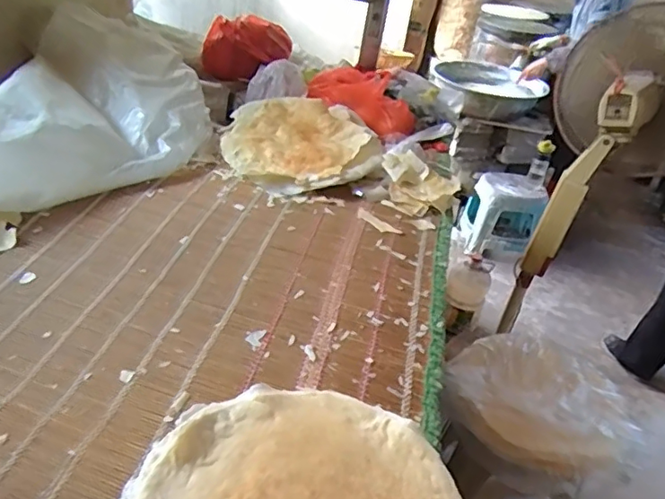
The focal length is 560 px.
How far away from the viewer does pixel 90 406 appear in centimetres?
73.1

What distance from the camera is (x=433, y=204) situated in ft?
4.291

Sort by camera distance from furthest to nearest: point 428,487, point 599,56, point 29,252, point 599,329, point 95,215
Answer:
1. point 599,329
2. point 599,56
3. point 95,215
4. point 29,252
5. point 428,487

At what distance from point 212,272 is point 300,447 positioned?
1.462 feet

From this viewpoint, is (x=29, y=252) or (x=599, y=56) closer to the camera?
(x=29, y=252)

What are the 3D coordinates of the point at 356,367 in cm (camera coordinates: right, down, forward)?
(3.4, 18.1, 85.7)

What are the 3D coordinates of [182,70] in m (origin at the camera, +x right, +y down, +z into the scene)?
(-0.409, -0.484, 1.490)

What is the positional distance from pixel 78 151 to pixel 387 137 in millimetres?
791

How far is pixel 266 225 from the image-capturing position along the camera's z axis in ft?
3.921

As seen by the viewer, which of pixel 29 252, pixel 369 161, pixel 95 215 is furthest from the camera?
pixel 369 161

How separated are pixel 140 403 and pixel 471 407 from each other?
31.33 inches

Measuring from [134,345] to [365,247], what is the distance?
0.508 m

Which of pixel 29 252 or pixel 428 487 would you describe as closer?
pixel 428 487

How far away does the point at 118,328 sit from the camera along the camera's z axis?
872 mm

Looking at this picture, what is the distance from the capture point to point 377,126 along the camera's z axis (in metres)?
1.575

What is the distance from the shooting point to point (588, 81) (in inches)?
66.21

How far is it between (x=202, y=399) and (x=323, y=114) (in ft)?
3.095

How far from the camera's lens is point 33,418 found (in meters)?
0.709

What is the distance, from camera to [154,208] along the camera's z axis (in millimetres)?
1211

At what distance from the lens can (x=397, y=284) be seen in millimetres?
1046

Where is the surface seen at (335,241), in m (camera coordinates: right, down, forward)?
(0.002, -0.015, 1.160)

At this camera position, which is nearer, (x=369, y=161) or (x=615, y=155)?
(x=369, y=161)

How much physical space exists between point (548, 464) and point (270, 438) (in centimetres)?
74.0
